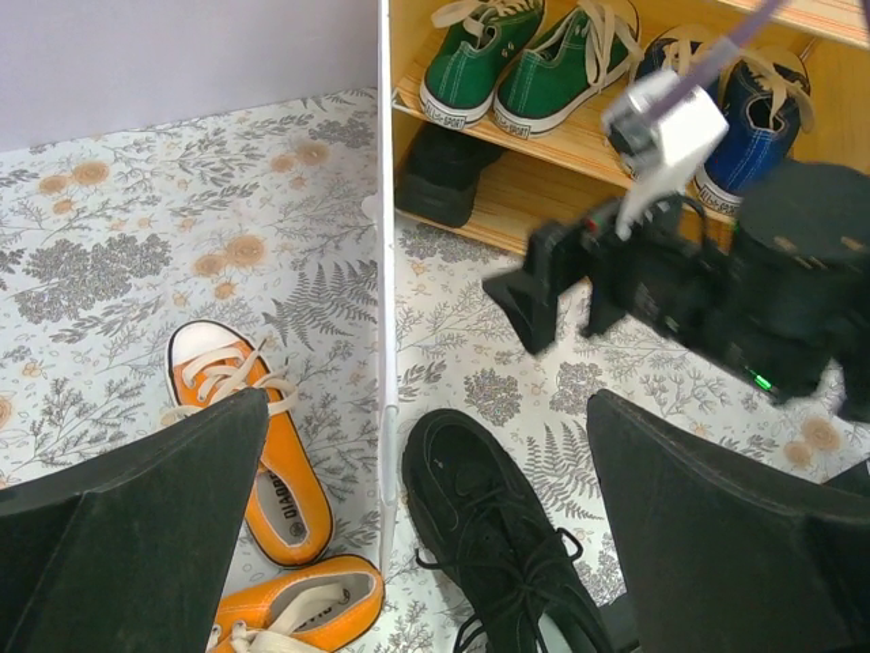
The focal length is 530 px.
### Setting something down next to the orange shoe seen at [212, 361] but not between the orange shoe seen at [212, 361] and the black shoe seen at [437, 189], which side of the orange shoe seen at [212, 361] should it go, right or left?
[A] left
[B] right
[A]

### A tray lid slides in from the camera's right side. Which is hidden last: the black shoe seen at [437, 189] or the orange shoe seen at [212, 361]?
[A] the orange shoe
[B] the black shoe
[A]

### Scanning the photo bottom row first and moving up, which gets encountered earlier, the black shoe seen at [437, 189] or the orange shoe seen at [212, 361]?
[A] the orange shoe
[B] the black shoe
[A]

